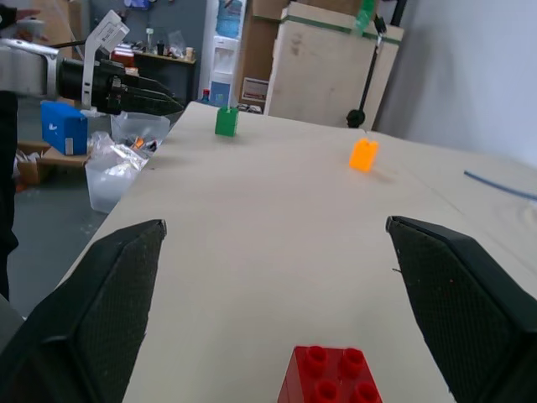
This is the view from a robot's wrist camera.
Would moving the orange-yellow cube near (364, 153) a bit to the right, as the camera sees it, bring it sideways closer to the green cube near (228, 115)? no
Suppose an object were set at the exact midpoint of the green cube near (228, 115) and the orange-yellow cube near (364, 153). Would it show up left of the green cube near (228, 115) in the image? no
